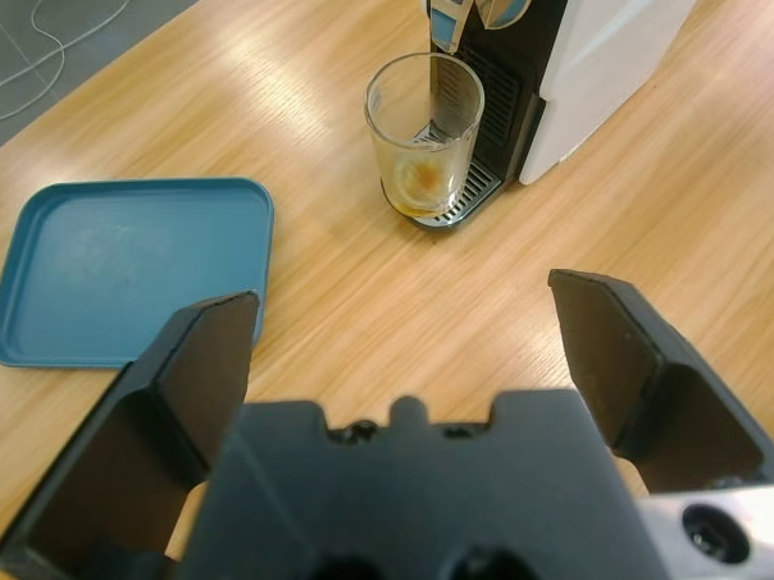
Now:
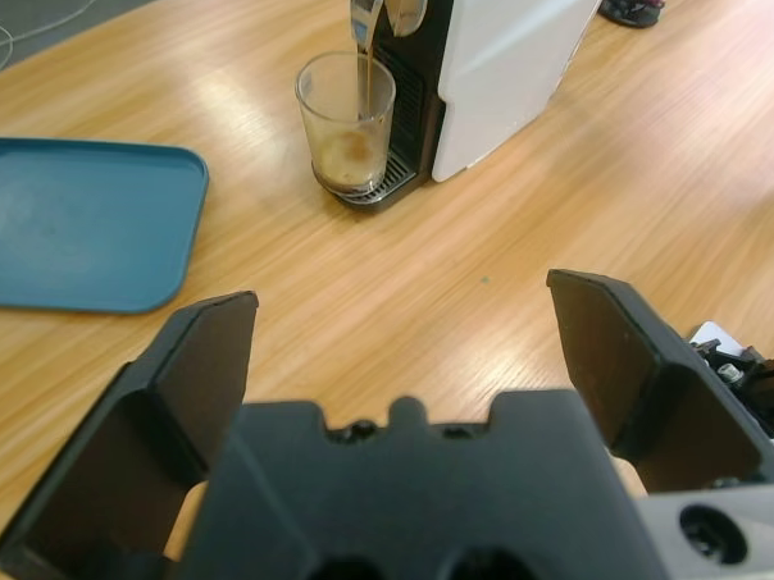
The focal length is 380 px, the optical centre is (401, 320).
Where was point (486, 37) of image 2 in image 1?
[605, 17]
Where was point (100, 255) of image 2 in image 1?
[175, 305]
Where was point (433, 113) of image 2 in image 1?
[529, 114]
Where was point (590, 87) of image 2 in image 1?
[704, 40]
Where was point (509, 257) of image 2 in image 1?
[618, 272]
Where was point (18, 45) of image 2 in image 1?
[69, 52]
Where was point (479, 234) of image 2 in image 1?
[580, 246]
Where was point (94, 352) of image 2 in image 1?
hidden
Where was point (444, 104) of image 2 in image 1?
[543, 102]
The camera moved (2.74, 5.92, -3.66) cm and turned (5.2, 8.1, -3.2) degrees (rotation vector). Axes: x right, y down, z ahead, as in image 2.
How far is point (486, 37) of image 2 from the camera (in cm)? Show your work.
In image 1: (605, 17)
Lens distortion: small
Corrected for the turn = (605, 17) rotated by (-5.2, -8.1, 3.2) degrees = (544, 95)
Disparity in x = 544 - 486 = 58 px
Pixels from centre = 544 - 401 = 143 px
Depth = (focal length × move right - pixels from centre × move ahead) / disparity = (380 × 2.74 - 143 × (-3.66)) / 58 = (1041.2 - (-523.38)) / 58 = 1564.58 / 58 = 27.0 cm
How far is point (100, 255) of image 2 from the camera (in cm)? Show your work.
In image 1: (175, 305)
Lens distortion: small
Corrected for the turn = (175, 305) rotated by (-5.2, -8.1, 3.2) degrees = (96, 324)
Disparity in y = 324 - 255 = 69 px
Pixels from centre = 324 - 320 = 4 px
Depth = (focal length × move down - pixels from centre × move ahead) / disparity = (380 × 5.92 - 4 × (-3.66)) / 69 = (2249.6 - (-14.64)) / 69 = 2264.24 / 69 = 32.8 cm
